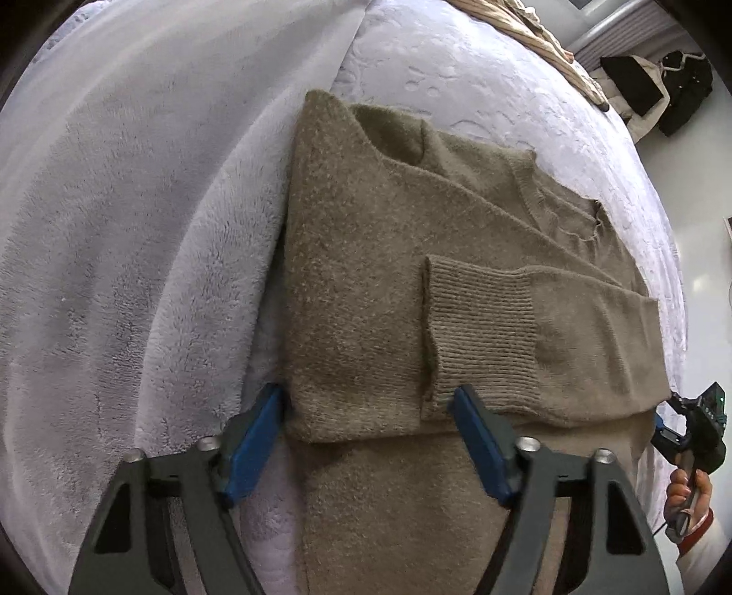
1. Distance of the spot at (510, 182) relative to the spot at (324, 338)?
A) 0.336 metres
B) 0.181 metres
B) 0.181 metres
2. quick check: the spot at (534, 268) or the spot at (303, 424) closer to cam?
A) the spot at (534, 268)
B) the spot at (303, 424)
B) the spot at (303, 424)
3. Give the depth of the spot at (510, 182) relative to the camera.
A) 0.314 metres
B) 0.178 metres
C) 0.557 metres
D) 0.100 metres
B) 0.178 metres
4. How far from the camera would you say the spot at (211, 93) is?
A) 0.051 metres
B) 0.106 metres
B) 0.106 metres
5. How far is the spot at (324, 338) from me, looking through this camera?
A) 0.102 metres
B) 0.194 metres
A) 0.102 metres
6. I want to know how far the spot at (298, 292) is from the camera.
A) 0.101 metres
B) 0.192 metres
A) 0.101 metres
